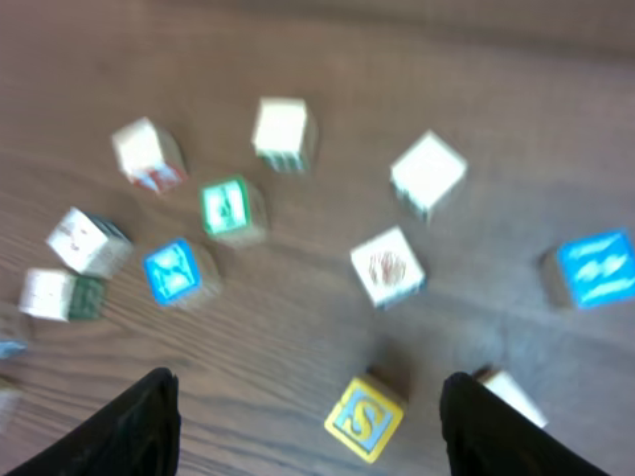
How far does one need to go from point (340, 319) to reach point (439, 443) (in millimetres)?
86

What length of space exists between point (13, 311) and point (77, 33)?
243 mm

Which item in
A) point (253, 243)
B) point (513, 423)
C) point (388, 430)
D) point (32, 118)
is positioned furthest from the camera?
point (32, 118)

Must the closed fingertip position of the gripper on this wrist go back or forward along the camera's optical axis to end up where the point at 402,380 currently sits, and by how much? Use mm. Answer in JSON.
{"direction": "forward", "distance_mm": 148}

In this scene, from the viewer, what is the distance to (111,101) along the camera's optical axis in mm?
347

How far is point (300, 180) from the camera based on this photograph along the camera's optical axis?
0.942 feet

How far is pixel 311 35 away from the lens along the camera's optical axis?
312mm

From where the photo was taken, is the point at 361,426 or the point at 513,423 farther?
the point at 361,426

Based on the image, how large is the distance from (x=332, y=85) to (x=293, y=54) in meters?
0.042

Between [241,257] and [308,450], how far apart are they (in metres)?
0.125

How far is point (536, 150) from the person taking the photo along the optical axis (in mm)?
252

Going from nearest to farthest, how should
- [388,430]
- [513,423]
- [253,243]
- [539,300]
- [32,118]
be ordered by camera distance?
[513,423] → [388,430] → [539,300] → [253,243] → [32,118]

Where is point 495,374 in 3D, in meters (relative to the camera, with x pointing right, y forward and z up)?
(0.086, 0.206, -0.066)

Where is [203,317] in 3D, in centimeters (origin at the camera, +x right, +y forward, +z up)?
(-7.5, 28.3, -5.3)

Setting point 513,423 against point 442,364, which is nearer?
point 513,423

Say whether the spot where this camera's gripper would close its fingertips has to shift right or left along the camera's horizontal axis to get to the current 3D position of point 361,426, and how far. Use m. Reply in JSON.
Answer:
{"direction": "right", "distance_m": 0.022}

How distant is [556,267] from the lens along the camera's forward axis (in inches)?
8.42

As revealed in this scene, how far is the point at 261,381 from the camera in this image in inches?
10.39

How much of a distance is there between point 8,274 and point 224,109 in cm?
21.3

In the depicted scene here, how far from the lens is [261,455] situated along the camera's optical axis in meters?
0.254

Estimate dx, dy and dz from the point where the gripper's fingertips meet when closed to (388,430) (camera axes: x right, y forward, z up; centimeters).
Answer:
(3.4, 11.4, -5.9)

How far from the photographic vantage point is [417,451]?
0.764 feet

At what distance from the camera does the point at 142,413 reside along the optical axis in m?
0.076

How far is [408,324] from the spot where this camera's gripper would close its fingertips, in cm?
16.3

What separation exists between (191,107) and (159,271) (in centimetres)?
13.4

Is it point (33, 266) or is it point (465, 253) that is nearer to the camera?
point (465, 253)

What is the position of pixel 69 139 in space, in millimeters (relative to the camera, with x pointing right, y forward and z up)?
(-203, 350, 81)
